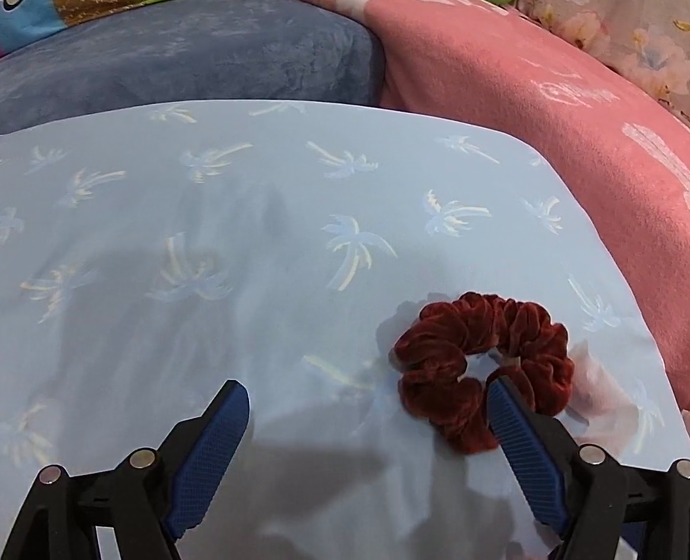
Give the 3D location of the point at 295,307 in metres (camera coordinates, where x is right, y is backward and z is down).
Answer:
(-0.024, -0.175, 0.013)

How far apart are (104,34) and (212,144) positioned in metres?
0.498

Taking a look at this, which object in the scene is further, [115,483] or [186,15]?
[186,15]

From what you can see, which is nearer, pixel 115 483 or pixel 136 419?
pixel 115 483

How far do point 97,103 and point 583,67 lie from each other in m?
0.804

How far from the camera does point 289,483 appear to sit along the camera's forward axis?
127 millimetres

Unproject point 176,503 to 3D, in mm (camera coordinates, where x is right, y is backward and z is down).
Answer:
(-38, -64, 49)

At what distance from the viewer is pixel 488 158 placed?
291mm

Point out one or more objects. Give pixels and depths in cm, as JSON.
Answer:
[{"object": "pink blanket", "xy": [629, 182], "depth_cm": 28.5}, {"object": "grey-blue cushion", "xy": [171, 57], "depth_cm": 36.8}, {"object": "pale blue palm-print cushion", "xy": [242, 253], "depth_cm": 18.9}]

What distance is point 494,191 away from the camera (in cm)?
26.0

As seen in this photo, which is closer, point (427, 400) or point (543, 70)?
point (427, 400)

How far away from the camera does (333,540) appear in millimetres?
116

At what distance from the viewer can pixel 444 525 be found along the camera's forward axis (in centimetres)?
12.4

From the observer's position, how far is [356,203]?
0.224 meters

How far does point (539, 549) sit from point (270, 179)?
0.257m

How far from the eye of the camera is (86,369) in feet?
0.448

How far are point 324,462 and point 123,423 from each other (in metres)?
0.088

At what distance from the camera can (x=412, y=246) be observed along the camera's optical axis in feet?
0.691
